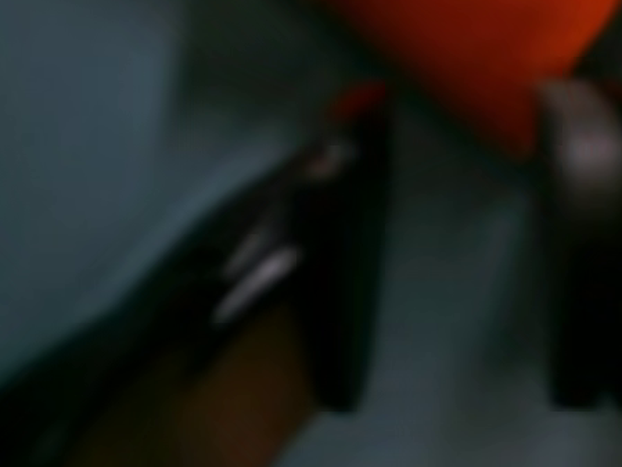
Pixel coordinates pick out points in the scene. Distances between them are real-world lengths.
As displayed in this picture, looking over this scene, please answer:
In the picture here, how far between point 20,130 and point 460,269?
0.373ft

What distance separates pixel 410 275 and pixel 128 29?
0.10 meters

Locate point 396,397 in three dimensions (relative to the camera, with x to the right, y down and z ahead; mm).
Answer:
(22, 42, 193)

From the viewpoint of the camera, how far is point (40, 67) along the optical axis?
20.6cm

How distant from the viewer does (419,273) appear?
19.8 cm

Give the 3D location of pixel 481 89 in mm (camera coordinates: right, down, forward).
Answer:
(43, -36, 184)

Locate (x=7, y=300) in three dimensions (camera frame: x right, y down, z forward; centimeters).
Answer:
(-6.8, 1.5, 19.8)

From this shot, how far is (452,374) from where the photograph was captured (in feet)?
0.64

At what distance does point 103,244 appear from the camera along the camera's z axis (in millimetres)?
199

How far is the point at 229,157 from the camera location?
202mm

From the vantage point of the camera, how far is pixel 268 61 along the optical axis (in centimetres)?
20.6

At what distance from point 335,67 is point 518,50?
0.170 feet

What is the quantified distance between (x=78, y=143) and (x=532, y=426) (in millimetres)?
135

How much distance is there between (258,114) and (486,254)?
0.07 m

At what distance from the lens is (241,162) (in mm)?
201

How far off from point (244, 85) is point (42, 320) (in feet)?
0.24

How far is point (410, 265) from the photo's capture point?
198 mm

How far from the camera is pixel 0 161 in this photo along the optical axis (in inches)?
7.96
